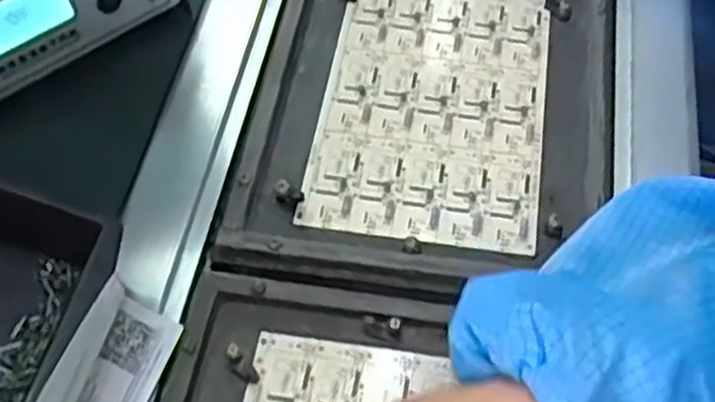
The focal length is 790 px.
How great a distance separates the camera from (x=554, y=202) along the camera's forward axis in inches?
16.62

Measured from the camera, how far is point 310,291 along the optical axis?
39.8 centimetres

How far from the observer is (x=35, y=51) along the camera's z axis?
44.4 centimetres

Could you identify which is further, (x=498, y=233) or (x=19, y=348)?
(x=498, y=233)

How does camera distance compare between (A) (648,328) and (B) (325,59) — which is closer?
(A) (648,328)

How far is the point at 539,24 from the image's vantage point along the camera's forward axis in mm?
495

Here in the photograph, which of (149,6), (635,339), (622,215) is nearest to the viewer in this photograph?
(635,339)

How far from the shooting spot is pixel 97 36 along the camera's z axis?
46.3 centimetres

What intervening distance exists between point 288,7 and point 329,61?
0.053 metres

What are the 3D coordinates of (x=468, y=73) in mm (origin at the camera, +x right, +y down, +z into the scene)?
(68, -77, 478)

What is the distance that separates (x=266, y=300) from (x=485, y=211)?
126mm

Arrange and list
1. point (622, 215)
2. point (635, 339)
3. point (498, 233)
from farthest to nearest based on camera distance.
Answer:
point (498, 233) → point (622, 215) → point (635, 339)

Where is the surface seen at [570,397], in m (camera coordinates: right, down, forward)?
(0.072, 0.066, 0.260)

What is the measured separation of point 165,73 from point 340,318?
0.201m

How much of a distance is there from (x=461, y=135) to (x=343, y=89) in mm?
77

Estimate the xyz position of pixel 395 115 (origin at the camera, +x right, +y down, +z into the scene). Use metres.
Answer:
(0.023, -0.050, 0.464)

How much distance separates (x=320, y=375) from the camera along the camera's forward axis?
0.382 m

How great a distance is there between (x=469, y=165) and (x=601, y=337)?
0.620ft

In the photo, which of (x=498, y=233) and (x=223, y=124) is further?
(x=223, y=124)

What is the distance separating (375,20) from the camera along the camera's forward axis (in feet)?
1.643

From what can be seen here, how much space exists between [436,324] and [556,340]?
0.123m

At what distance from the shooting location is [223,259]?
41.5cm

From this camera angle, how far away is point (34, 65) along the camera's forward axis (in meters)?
0.446
